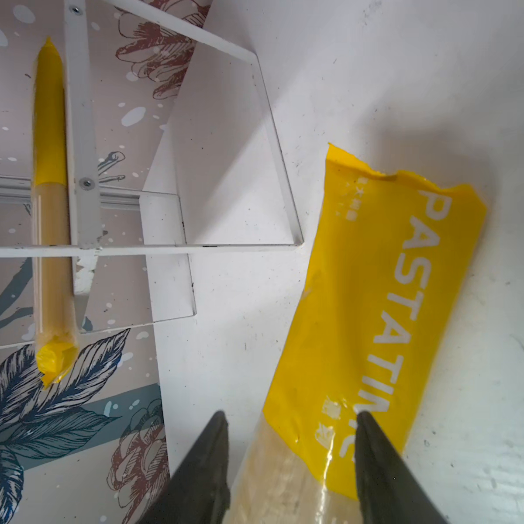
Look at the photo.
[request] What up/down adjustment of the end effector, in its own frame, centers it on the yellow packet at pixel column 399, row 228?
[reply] Up: 31 mm.
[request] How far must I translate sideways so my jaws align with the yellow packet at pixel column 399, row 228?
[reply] Right: 59 mm.
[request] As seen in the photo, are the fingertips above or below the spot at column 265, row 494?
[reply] Above.
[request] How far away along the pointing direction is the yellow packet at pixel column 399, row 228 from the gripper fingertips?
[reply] 83 mm.
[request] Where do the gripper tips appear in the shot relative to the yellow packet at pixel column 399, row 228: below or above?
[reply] Below.
